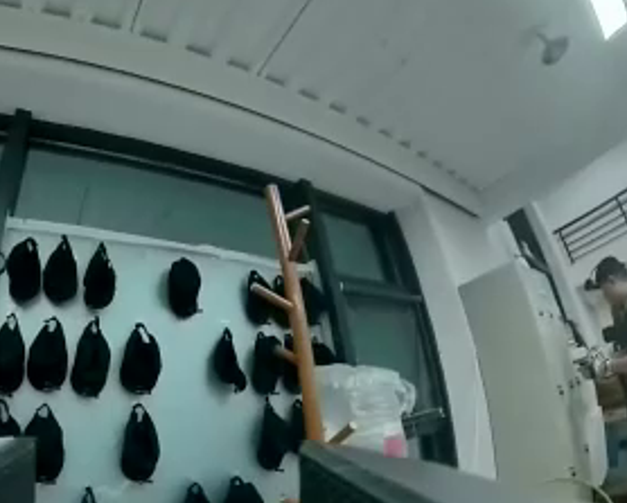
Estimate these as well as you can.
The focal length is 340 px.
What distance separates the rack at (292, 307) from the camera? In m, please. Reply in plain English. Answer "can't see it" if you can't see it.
Looking through the camera, the rack at (292, 307) is about 0.68 metres away.

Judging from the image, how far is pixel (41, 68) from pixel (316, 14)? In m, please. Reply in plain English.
Going straight from pixel (41, 68) to pixel (316, 14) covers 1.29 metres.

